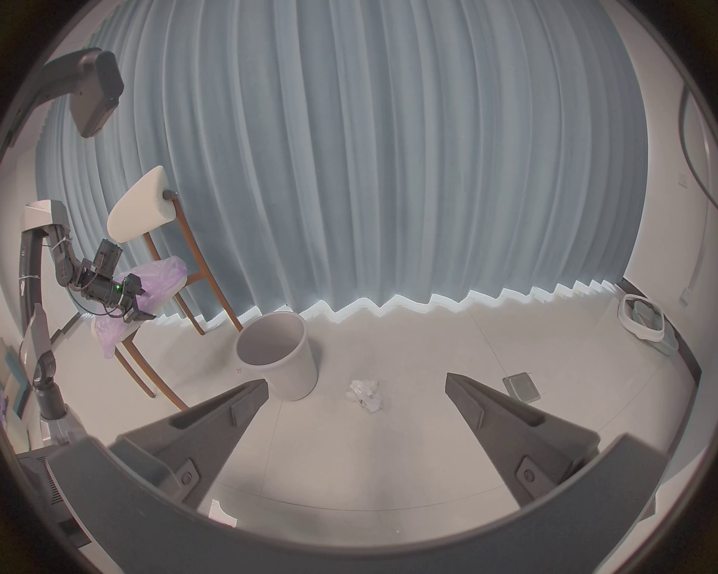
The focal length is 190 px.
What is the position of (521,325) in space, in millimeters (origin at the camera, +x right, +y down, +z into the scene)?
(775, 177, 755)

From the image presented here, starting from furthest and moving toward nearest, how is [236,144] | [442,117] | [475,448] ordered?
[236,144], [442,117], [475,448]

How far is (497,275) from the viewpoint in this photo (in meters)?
0.846

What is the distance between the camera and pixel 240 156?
0.604 meters

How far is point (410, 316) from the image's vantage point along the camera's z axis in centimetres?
90.5

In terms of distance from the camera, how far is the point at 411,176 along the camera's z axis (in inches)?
25.33

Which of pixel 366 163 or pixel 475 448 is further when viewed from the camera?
pixel 366 163

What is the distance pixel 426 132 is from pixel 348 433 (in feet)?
3.171

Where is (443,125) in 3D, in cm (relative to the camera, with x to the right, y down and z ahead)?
(28.5, -54.8, 50.9)

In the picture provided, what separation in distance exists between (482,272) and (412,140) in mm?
671

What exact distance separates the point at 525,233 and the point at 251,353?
1222 millimetres

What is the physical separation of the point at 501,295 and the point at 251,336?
4.033 feet

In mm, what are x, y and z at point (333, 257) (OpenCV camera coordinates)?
(-104, -126, 792)

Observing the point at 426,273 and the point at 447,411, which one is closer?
the point at 447,411

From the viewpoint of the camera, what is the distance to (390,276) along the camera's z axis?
0.897 meters

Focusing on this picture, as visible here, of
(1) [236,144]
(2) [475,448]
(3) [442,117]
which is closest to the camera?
(2) [475,448]

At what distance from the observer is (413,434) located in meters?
0.469

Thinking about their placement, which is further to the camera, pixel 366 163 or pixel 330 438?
pixel 366 163

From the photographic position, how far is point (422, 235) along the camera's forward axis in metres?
0.743

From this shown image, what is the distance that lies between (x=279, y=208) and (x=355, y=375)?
2.248 ft

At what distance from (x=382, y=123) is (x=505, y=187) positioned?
0.535 meters

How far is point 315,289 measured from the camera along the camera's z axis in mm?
971

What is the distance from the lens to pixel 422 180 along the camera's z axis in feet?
2.065
